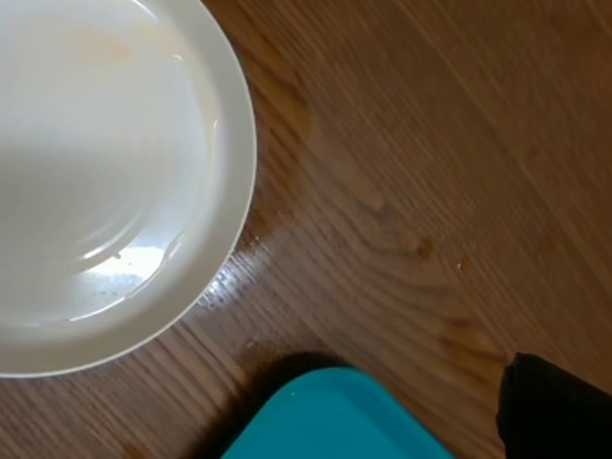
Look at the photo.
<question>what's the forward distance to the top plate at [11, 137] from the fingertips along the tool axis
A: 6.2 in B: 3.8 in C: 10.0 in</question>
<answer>A</answer>
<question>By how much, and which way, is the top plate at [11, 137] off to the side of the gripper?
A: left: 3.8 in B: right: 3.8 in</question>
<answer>A</answer>
